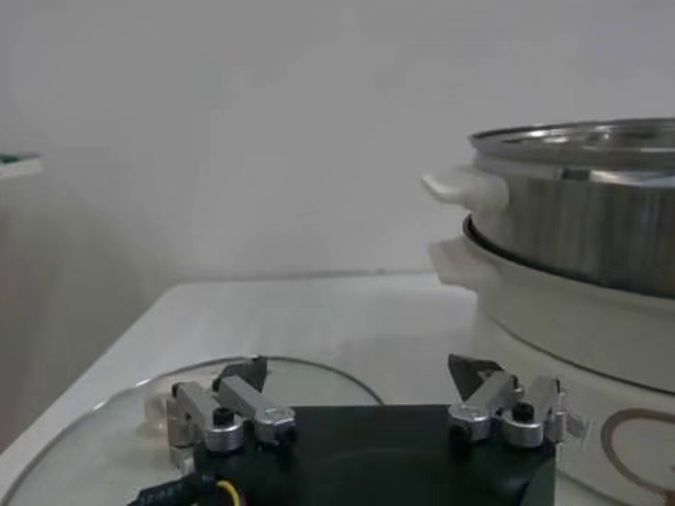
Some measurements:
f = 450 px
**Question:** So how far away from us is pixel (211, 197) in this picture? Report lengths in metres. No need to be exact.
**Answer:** Roughly 0.67 metres.

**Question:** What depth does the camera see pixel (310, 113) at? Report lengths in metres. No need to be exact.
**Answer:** 0.63 metres.

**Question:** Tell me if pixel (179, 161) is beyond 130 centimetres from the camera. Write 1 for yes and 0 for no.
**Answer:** 0

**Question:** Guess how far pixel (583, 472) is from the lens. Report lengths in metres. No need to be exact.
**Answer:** The camera is 0.28 metres from pixel (583, 472).

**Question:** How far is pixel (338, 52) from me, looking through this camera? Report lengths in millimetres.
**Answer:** I'd say 605 millimetres.

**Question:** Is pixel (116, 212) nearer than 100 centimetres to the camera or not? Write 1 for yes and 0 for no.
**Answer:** 1

